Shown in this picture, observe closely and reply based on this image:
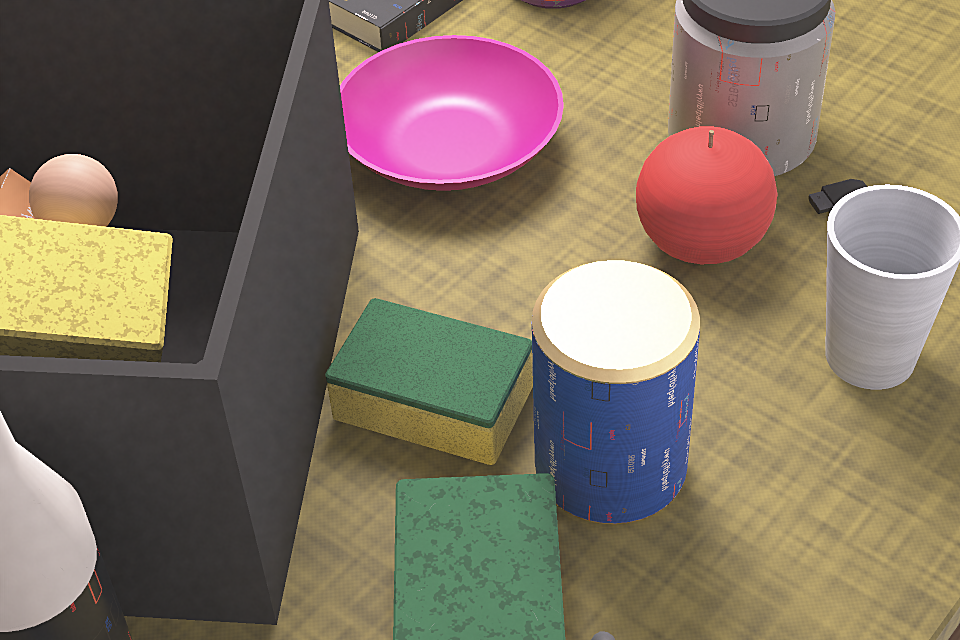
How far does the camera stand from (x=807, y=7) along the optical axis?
0.836m

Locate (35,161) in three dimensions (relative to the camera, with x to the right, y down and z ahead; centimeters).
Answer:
(-24.5, -8.7, 86.9)

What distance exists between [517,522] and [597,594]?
0.169 feet

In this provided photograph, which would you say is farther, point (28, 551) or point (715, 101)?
point (715, 101)

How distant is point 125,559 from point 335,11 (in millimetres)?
451

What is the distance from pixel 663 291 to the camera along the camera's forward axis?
70.1 centimetres

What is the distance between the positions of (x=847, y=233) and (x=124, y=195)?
0.394 m

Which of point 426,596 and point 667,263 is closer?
point 426,596

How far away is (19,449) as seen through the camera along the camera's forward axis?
567 millimetres

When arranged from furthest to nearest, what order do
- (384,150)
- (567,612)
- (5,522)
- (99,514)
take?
(384,150) → (567,612) → (99,514) → (5,522)

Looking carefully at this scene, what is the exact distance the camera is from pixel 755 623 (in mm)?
710

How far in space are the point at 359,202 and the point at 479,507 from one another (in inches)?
10.09

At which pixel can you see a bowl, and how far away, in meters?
[449, 111], 0.959 meters

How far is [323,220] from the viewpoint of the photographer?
2.593ft

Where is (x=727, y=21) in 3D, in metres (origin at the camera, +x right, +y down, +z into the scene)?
(0.131, -0.158, 0.834)

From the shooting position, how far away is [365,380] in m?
0.771

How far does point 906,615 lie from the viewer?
0.709m

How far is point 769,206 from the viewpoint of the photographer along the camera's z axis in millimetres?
833

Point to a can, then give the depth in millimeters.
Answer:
[614,388], 673 millimeters
